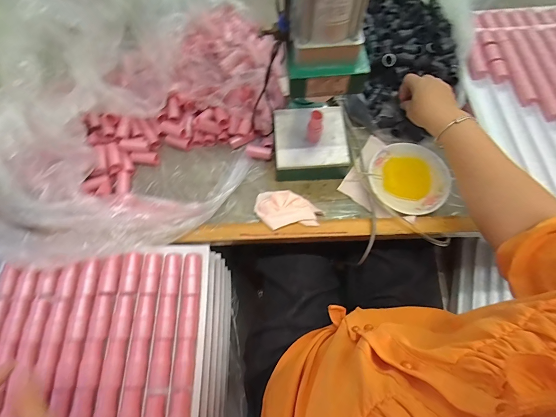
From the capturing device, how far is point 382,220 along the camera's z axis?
0.48 metres

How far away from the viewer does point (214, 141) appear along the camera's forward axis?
0.55 meters

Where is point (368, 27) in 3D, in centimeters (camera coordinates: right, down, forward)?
(17.8, -35.5, 57.2)

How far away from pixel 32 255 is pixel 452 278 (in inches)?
36.20

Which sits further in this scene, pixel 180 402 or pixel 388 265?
pixel 388 265

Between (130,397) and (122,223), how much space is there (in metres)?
0.23

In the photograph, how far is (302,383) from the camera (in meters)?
0.39

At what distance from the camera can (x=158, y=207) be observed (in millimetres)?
465

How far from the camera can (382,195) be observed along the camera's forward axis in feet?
1.61

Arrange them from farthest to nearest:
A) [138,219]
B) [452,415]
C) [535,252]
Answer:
[138,219] → [535,252] → [452,415]

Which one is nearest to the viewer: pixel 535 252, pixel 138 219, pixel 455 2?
pixel 535 252

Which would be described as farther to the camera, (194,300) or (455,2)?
(455,2)

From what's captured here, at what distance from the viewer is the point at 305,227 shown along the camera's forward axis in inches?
18.59

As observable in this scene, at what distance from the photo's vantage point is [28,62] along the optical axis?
1.399 ft

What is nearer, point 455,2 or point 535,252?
point 535,252

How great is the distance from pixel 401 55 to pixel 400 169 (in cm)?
22.6

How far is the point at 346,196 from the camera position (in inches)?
20.30

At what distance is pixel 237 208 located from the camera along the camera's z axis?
515 millimetres

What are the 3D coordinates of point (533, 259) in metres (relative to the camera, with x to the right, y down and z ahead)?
(0.285, 0.057, 0.324)

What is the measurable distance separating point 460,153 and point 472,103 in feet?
0.63

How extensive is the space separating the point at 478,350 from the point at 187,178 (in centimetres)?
47.8

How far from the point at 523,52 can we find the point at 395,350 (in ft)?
1.99

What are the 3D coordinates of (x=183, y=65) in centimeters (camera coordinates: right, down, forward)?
(-16.8, -25.3, 51.7)
